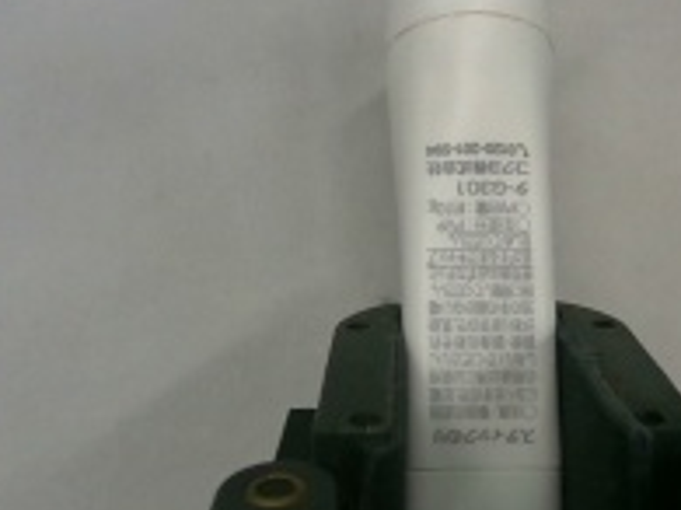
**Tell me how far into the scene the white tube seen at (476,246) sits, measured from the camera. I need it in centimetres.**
8.1 centimetres

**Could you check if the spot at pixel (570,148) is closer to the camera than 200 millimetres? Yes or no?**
yes

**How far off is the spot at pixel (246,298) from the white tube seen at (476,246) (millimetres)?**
52 millimetres

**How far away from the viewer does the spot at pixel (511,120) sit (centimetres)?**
8.4 centimetres

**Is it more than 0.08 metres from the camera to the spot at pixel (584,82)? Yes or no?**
yes

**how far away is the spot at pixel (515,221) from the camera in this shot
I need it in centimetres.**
8.2 centimetres

